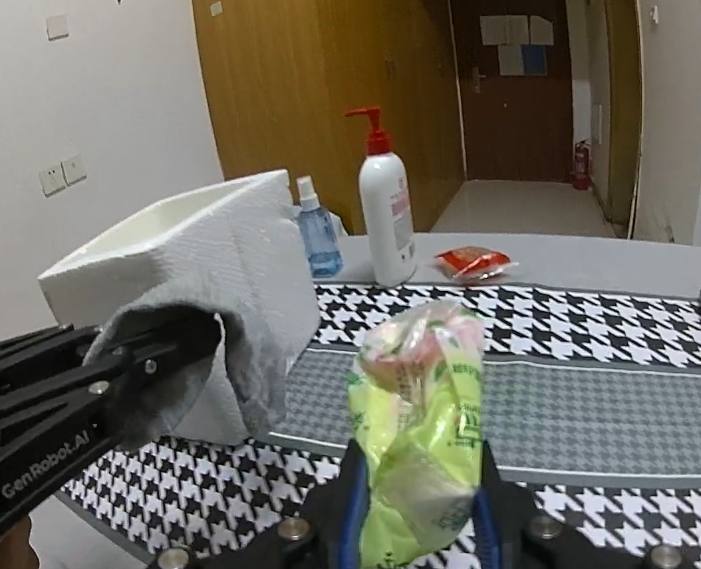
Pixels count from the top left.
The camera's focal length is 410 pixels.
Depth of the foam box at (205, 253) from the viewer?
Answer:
24.9 cm.
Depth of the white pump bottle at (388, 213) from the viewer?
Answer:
42.5 cm.
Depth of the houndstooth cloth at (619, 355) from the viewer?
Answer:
28.3 cm.
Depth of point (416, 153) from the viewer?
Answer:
242.7 cm.
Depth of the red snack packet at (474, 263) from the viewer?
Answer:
42.5 cm.
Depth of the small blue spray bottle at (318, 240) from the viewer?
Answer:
51.2 cm.
